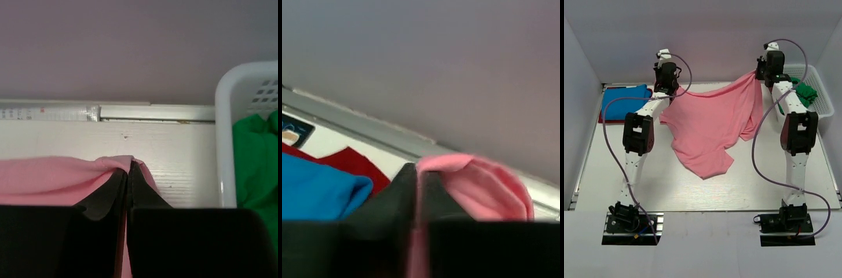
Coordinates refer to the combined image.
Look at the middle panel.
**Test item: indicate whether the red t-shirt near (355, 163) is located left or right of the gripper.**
Left.

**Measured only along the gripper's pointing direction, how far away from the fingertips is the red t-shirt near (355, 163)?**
9.6 cm.

